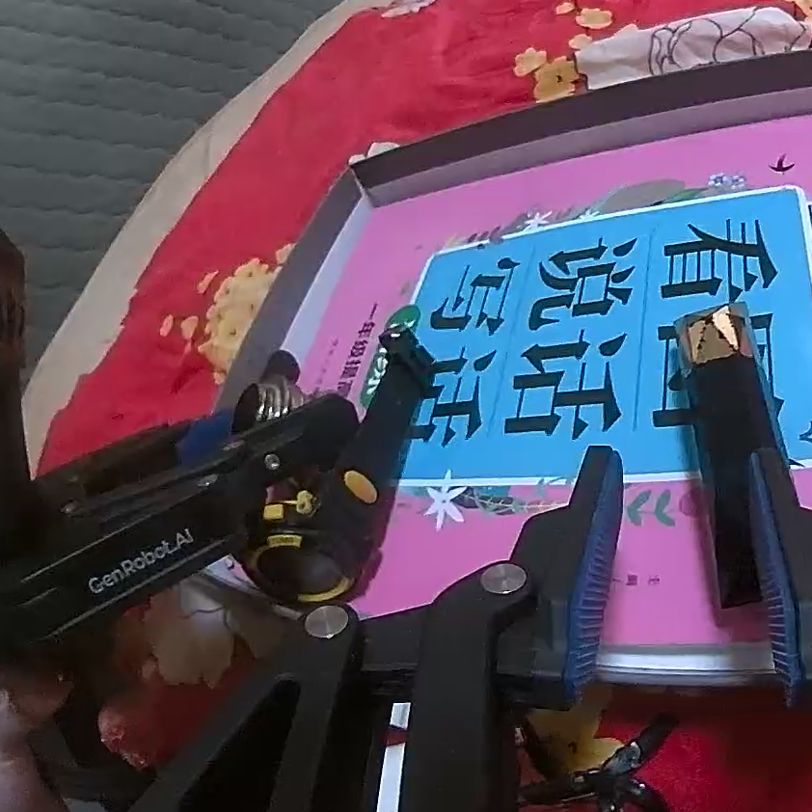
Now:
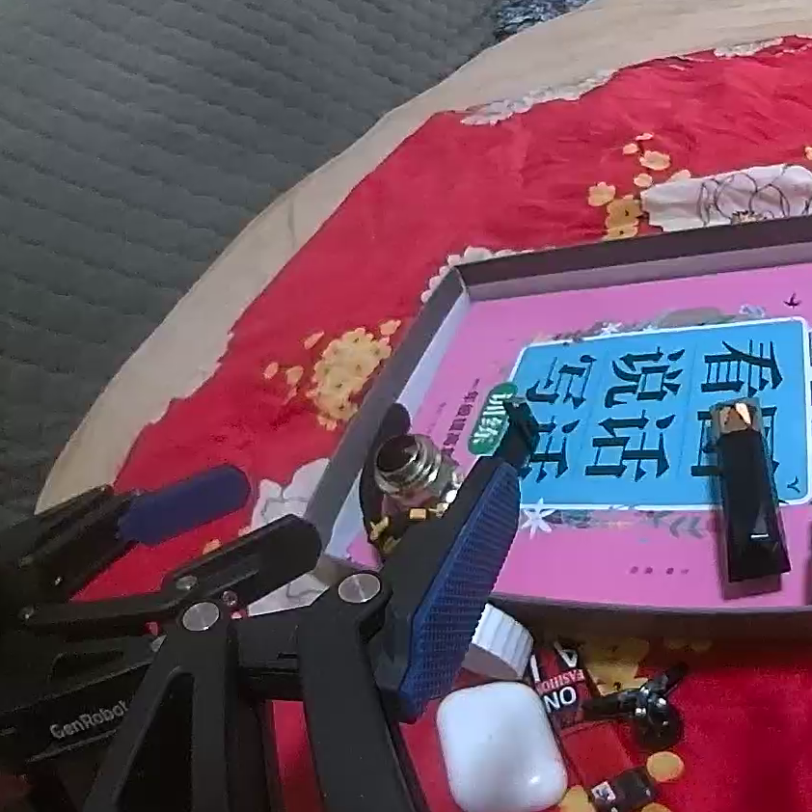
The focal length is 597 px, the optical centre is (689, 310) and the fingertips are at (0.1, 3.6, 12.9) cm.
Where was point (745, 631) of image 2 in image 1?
[752, 668]
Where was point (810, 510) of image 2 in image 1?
out of view
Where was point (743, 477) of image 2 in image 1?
[729, 426]
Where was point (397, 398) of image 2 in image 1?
[282, 342]
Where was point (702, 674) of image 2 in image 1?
[693, 732]
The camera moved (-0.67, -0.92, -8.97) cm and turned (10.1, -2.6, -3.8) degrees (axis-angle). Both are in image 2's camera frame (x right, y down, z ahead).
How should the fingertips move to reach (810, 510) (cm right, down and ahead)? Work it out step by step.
Same point in image 1: out of view, so can't triangulate
Depth by eye ≈ 22.8 cm
Right of the camera ≈ 4.9 cm
Down from the camera ≈ 8.1 cm
Offset = (right, down, depth) - fingertips = (4.9, 8.1, 22.8) - (0.1, 3.6, 12.9) = (4.8, 4.5, 9.9) cm
If I closed now, would that point be between the fingertips? no
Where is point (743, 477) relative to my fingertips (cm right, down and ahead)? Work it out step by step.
Same point in image 1: (729, 426)
Lens distortion: small
Corrected for the turn = (729, 426) rotated by (-10.1, 2.6, 3.8) degrees = (747, 544)
Disparity in y = 544 - 477 = 67 px
Pixels from centre = 544 - 310 = 234 px
Depth = (focal length × move down - pixels from centre × move ahead) / disparity = (597 × (-0.92) - 234 × (-8.97)) / 67 = (-549.24 - (-2098.98)) / 67 = 1549.74 / 67 = 23.1 cm
Right of the camera ≈ 2.1 cm
Down from the camera ≈ 6.7 cm
Offset = (right, down, depth) - fingertips = (2.1, 6.7, 23.1) - (0.1, 3.6, 12.9) = (2.0, 3.1, 10.2) cm
If I closed now, would that point be between the fingertips? no
